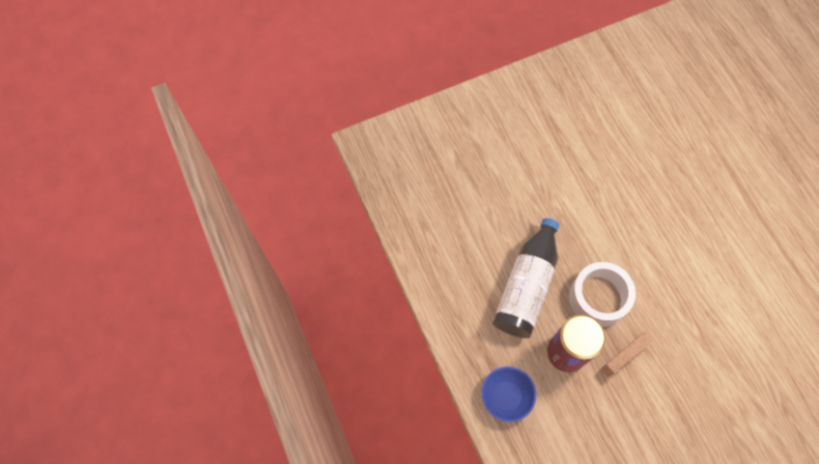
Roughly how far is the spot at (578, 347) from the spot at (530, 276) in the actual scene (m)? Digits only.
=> 0.149
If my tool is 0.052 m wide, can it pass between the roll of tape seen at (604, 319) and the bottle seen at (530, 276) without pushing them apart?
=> no
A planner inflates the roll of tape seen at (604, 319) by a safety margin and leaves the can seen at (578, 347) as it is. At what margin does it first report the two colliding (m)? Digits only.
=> 0.027
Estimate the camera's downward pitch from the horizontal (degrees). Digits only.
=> 69
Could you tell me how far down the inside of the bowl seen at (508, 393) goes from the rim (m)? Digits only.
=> 0.021
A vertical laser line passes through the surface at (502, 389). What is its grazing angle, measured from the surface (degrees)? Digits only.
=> 90
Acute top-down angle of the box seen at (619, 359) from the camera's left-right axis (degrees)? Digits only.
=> 38
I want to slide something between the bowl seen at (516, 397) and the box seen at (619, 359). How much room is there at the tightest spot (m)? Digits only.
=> 0.116
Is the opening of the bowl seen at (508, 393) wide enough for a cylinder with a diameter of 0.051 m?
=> yes
